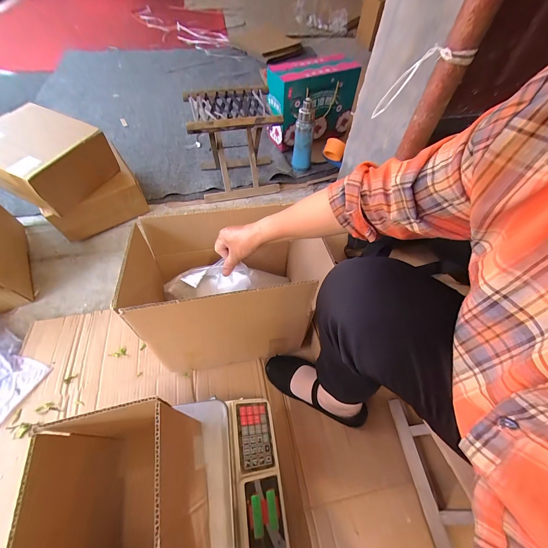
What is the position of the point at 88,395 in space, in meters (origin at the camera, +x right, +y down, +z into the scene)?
(-0.412, 0.269, 0.594)

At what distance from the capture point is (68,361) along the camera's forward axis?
0.639 metres

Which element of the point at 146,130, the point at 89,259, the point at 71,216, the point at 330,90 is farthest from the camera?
the point at 146,130

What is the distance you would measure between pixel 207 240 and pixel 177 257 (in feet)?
0.277

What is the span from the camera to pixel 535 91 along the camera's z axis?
0.175 meters

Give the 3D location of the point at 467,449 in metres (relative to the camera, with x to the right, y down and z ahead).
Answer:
(0.174, 0.158, 0.241)

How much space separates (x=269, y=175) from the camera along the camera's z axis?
1.017 m

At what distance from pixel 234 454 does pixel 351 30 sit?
7.816ft

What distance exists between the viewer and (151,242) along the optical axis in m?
0.575

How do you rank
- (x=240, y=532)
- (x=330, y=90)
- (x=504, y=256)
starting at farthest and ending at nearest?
1. (x=330, y=90)
2. (x=240, y=532)
3. (x=504, y=256)

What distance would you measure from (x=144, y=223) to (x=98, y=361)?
0.364 metres

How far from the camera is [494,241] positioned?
0.234m

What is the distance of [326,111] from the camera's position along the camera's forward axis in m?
1.048

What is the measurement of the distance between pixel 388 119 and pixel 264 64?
134.0cm

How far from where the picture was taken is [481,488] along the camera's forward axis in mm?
271

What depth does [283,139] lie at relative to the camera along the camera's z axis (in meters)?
1.084

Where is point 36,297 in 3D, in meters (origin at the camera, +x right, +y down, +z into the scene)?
(-0.687, 0.069, 0.776)

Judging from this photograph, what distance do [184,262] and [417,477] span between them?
0.664 meters

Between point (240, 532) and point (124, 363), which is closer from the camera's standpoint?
point (240, 532)

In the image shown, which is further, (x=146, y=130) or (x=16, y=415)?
(x=146, y=130)

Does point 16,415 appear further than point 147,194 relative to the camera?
No

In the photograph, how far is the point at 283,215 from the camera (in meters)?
0.444

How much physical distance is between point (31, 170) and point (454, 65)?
89.2cm
